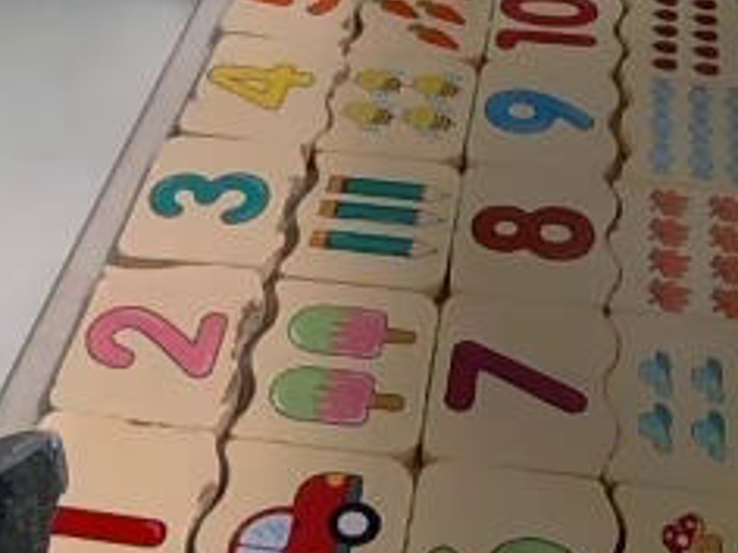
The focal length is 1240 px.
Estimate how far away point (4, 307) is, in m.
0.206
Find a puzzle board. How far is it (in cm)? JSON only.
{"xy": [448, 267], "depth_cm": 21.2}
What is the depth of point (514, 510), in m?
0.175
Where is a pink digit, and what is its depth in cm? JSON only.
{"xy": [192, 357], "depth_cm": 19.6}
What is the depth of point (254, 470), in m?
0.180
